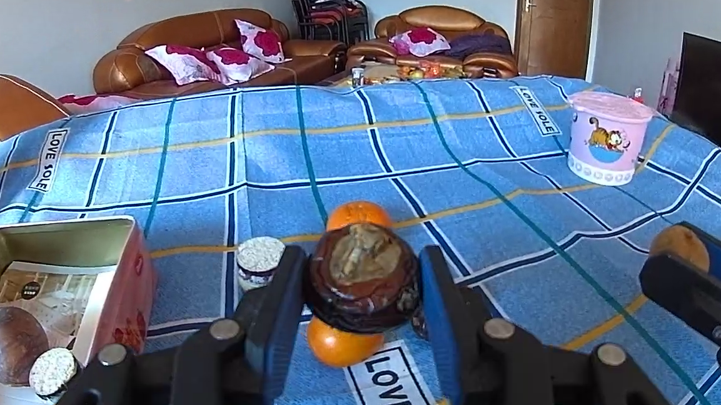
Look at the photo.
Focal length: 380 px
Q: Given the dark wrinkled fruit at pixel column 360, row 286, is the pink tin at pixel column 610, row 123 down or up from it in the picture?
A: Up.
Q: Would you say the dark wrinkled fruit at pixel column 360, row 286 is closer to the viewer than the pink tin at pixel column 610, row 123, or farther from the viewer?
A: Closer.
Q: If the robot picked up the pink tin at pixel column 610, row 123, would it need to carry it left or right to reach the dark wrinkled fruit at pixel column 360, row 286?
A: Left.
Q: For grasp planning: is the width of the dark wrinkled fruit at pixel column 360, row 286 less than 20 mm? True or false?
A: False.
